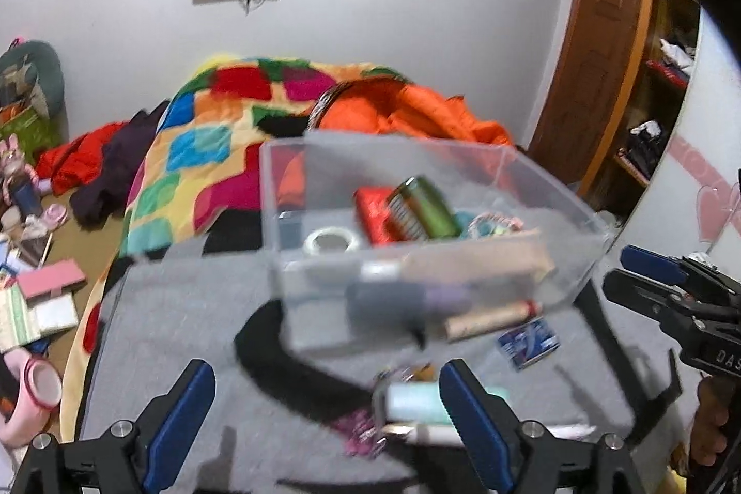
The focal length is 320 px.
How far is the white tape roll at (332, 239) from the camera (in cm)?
23.1
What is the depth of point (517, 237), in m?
0.15
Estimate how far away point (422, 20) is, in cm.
125.7
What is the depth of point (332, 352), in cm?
18.6
